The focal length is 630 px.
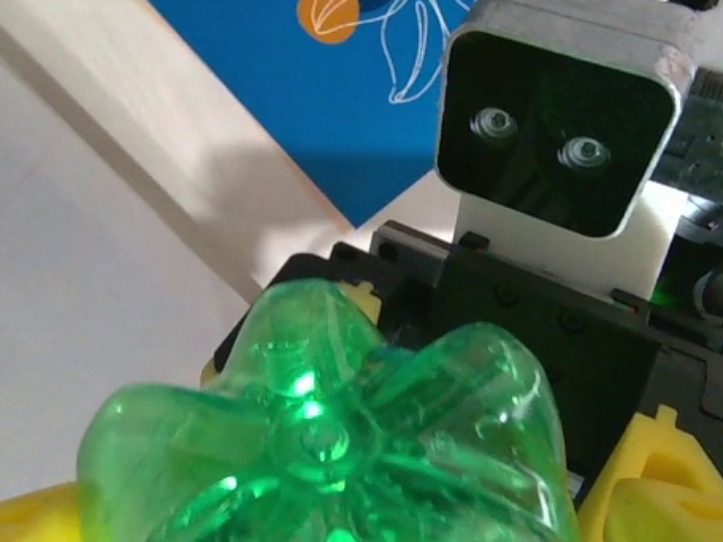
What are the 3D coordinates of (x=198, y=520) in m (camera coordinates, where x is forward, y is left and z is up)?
(0.065, 0.017, -0.027)

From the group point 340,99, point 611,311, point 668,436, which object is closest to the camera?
point 668,436

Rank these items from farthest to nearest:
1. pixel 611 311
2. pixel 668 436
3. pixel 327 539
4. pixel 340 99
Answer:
pixel 340 99 → pixel 611 311 → pixel 668 436 → pixel 327 539

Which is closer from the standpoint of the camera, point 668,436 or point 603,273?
point 668,436

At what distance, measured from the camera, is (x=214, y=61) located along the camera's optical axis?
0.65 m

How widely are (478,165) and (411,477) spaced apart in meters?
0.08

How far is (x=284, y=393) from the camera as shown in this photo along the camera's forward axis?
72 millimetres

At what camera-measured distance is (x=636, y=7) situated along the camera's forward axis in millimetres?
111

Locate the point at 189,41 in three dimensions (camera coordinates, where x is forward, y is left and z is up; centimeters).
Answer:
(64.2, 17.8, 23.7)

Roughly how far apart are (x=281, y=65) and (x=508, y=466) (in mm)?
622

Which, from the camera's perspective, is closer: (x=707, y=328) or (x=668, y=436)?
(x=668, y=436)

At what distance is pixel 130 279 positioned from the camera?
1.849 feet

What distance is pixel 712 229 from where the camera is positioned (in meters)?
0.21

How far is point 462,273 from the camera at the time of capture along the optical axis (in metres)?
0.15

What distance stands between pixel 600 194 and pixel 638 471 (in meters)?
0.05

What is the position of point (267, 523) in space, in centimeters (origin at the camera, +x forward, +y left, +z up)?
(6.5, 1.0, -2.7)

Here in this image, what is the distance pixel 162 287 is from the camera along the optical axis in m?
0.59

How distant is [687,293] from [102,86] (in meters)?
0.64

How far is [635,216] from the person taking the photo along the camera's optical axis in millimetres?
140

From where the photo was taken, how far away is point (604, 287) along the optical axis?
0.514 ft

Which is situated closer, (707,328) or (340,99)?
(707,328)

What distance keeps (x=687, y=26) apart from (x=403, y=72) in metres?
0.54

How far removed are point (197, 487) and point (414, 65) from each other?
1.984 ft
